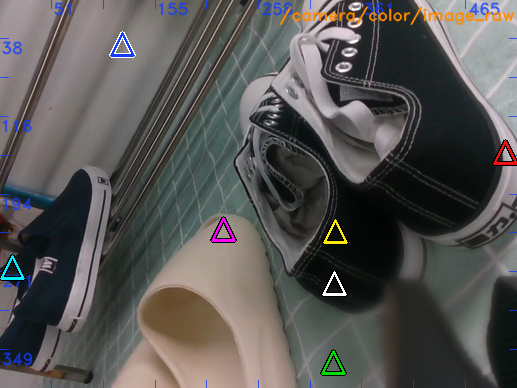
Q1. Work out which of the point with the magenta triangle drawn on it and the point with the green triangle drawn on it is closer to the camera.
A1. The point with the green triangle drawn on it.

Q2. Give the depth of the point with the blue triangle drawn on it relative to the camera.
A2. 666mm.

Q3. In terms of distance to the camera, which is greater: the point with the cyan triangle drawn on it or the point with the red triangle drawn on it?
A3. The point with the cyan triangle drawn on it.

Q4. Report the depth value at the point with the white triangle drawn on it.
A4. 264mm.

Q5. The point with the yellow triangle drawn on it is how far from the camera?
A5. 253mm.

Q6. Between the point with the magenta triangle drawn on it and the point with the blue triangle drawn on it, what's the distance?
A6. 354mm.

